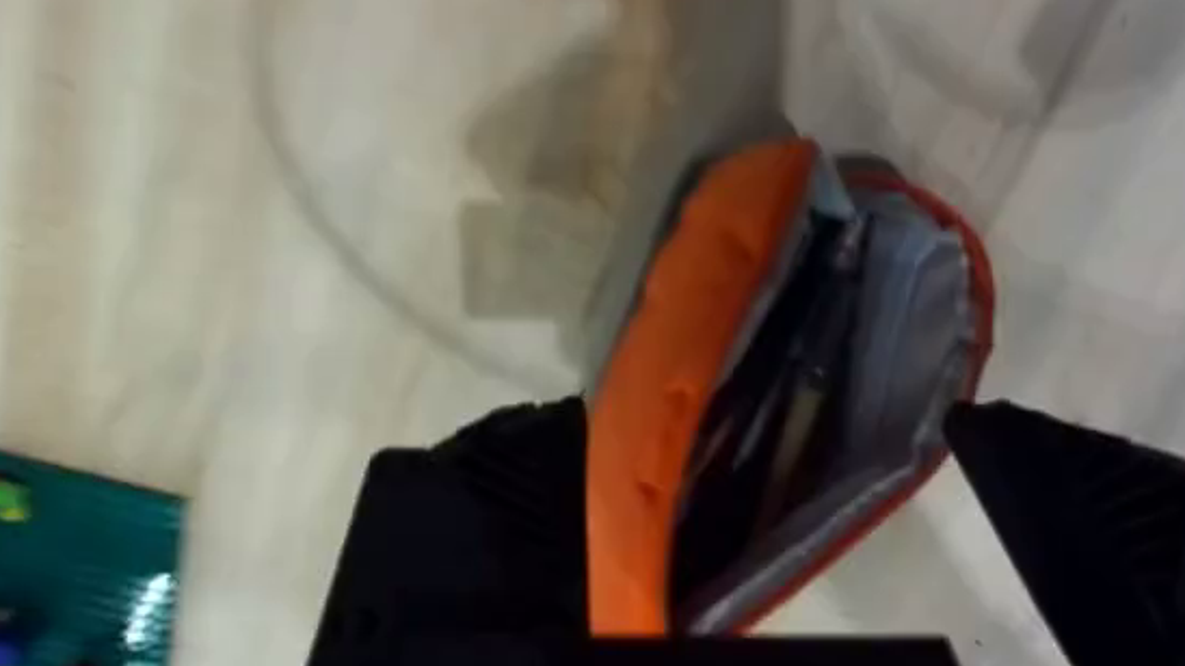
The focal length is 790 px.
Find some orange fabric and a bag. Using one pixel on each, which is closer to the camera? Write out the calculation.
Orange fabric: at (716, 256), depth ≈ 24.3 cm
Bag: at (803, 344), depth ≈ 28.9 cm
Comparison: 24.3 < 28.9
Closer: orange fabric
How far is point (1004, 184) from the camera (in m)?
0.302
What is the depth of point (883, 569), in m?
0.359
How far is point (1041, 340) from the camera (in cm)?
32.2
